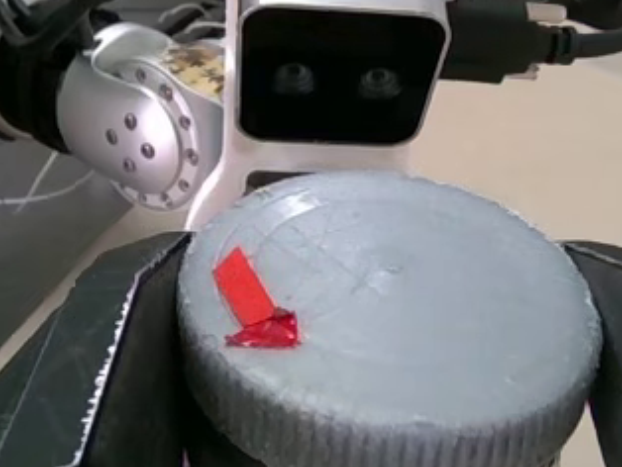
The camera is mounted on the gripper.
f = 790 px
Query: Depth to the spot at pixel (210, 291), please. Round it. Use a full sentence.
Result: The depth of the spot at pixel (210, 291) is 0.09 meters.
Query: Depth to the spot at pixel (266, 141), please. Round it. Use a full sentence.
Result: The spot at pixel (266, 141) appears at a camera distance of 0.17 meters.
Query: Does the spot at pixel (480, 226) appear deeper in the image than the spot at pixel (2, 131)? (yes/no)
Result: No
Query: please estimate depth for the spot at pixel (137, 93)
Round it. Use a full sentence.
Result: From the lens, the spot at pixel (137, 93) is about 0.27 meters away.
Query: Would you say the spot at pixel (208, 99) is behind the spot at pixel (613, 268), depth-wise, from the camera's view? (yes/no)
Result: Yes
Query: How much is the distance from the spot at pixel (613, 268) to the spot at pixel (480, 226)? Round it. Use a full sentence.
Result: The direct distance between the spot at pixel (613, 268) and the spot at pixel (480, 226) works out to 0.02 meters.
